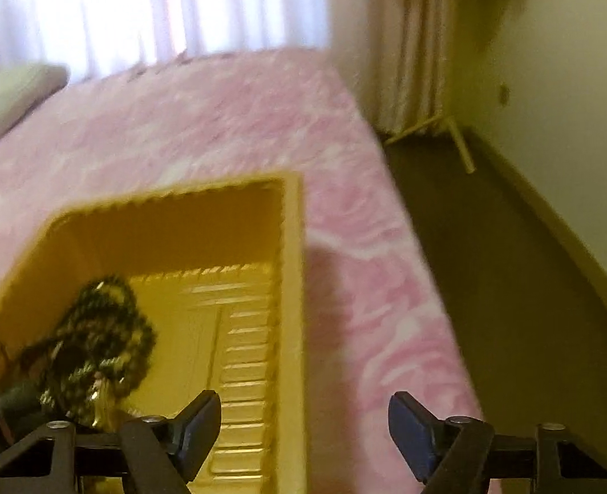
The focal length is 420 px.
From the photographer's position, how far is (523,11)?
1.353 m

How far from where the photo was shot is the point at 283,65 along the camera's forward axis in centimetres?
99.0

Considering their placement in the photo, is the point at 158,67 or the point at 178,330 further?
the point at 158,67

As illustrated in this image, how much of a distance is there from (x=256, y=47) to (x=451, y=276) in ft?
4.120

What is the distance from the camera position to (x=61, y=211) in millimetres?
303

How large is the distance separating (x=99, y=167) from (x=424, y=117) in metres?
1.661

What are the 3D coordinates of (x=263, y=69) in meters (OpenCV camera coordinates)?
(-0.096, -0.432, 0.973)

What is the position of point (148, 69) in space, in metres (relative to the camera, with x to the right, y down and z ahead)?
(-0.471, -0.554, 1.173)

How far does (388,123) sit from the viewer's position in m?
1.965

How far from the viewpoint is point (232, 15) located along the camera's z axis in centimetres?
161.7

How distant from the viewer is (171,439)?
3.36 inches

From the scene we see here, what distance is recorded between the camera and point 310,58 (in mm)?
1040

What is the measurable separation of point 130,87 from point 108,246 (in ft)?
2.856

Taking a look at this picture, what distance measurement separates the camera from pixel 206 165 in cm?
52.2

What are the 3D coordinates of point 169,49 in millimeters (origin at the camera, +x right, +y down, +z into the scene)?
(-583, -881, 1669)

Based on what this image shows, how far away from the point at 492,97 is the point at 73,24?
1.939m

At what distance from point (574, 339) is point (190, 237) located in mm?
1120

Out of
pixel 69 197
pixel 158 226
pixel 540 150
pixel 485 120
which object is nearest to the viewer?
pixel 158 226

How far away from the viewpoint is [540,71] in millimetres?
1336

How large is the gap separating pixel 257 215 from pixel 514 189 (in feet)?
5.379

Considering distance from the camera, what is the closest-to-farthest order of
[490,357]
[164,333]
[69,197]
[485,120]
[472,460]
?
1. [472,460]
2. [164,333]
3. [69,197]
4. [490,357]
5. [485,120]

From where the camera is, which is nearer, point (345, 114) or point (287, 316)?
point (287, 316)

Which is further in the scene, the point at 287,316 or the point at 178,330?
the point at 178,330
